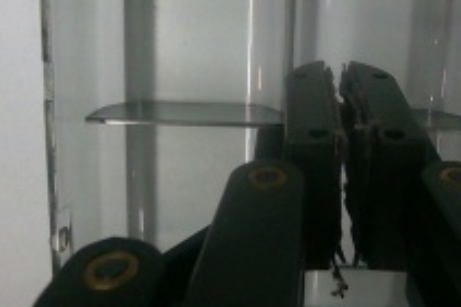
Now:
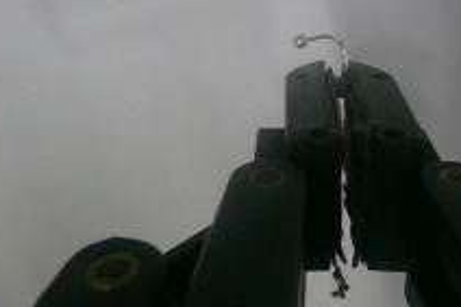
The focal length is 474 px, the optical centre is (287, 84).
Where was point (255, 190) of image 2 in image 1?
on the gripper
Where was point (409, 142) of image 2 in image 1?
on the gripper
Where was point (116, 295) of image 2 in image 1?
on the gripper
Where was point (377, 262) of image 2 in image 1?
on the gripper
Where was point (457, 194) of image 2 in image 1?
on the gripper
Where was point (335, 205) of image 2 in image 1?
on the gripper
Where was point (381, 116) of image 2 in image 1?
on the gripper
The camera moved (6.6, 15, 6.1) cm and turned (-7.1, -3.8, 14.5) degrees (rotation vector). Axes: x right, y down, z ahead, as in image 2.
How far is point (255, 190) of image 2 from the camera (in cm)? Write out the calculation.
Same point in image 1: it moves with the camera, so can't triangulate
Depth by eye: about 7.0 cm
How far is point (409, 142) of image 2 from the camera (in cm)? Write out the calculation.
Same point in image 1: it moves with the camera, so can't triangulate
Depth by eye: about 7.6 cm
